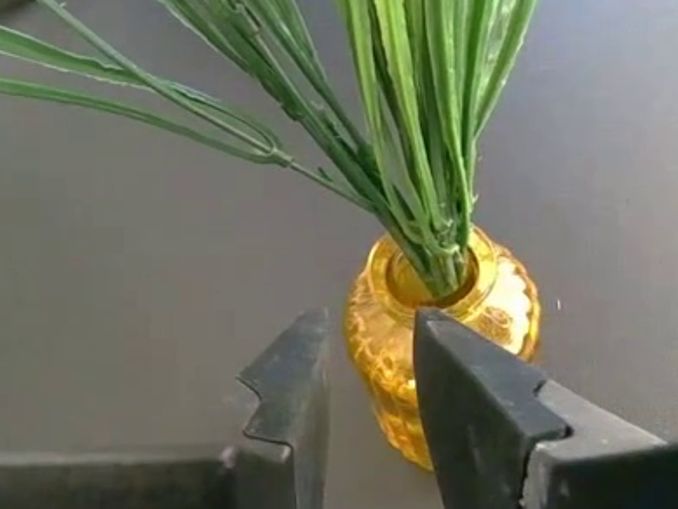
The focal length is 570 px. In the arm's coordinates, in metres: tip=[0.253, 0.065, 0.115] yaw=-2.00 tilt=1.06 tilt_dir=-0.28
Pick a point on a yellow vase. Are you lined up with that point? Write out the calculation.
Yellow vase: pixel (495, 304)
Going straight down, the gripper lands at: (451, 501)
Gap right in the picture ≈ 0.025 m
Gap up in the picture ≈ 0.029 m
Picture right, in the arm's axes = (cos(yaw), sin(yaw)) = (cos(-2.00), sin(-2.00)) = (-0.416, -0.909)
Picture up, in the arm's axes = (-sin(yaw), cos(yaw)) = (0.909, -0.416)
Move = gap right · picture right + gap up · picture up = 0.025 · (-0.416, -0.909) + 0.029 · (0.909, -0.416) = (0.016, -0.035) m
Goal = tip + move = (0.253, 0.065) + (0.016, -0.035) = (0.269, 0.030) m
Length of the move = √(0.016² + (-0.035)²) = 0.038 m
Lined up (within 0.02 m)? 0.038 ≥ 0.02, so no
